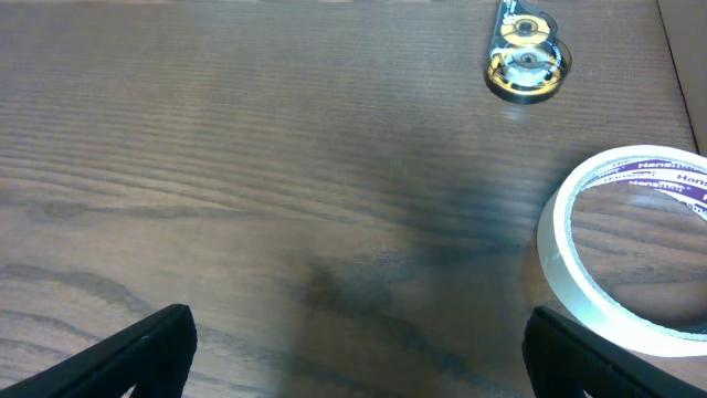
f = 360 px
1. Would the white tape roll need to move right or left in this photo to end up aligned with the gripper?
left
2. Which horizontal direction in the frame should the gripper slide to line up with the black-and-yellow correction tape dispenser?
right
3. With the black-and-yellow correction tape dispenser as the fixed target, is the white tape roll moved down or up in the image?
up
